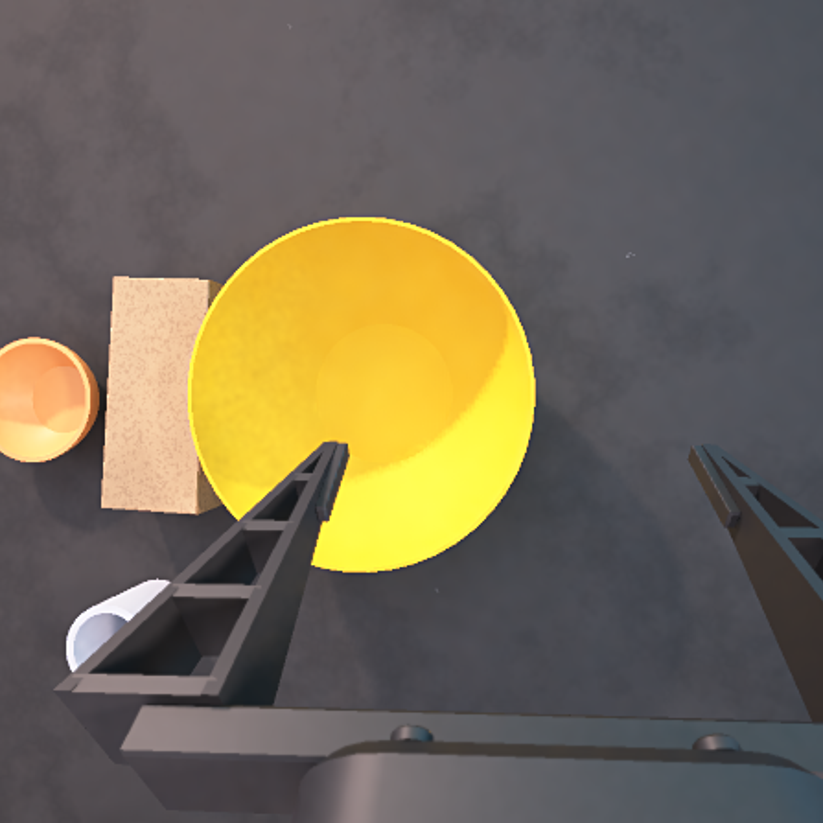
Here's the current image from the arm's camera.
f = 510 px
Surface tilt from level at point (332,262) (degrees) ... 55 degrees
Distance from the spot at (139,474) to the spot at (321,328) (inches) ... 5.5 in
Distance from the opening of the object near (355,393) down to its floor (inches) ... 2.4 in
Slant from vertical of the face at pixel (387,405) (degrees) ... 90 degrees
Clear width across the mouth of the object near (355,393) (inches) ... 7.1 in
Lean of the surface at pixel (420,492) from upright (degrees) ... 50 degrees
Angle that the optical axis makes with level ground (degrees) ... 80 degrees
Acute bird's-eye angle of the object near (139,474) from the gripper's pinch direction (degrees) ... 88 degrees
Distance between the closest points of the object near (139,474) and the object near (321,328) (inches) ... 0.6 in
